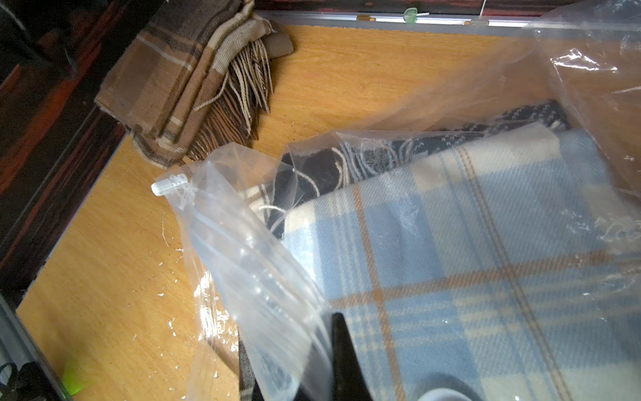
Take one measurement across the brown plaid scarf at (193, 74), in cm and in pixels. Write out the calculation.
Physical size: about 26.1 cm
Opposite edges: (140, 32), (254, 122)
Size in pixels = sqrt((254 - 140)^2 + (122 - 32)^2) = 145 px
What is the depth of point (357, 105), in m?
0.347
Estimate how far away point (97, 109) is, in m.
0.506
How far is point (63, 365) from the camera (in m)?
0.360
